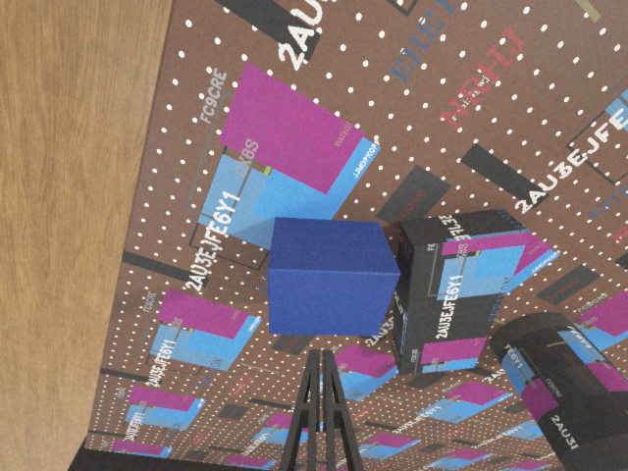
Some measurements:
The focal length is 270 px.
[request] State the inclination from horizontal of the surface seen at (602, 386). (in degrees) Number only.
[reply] 90
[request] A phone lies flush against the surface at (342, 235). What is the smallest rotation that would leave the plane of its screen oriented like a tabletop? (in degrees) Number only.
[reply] 90
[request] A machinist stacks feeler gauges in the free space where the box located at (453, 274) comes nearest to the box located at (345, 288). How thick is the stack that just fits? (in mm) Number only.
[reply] 13
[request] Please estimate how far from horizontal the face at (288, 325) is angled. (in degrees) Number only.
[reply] 0
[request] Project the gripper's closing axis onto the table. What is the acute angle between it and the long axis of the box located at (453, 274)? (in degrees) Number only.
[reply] 84
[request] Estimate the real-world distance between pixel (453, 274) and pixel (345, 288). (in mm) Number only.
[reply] 74
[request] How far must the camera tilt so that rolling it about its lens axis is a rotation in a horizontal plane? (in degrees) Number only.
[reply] 36
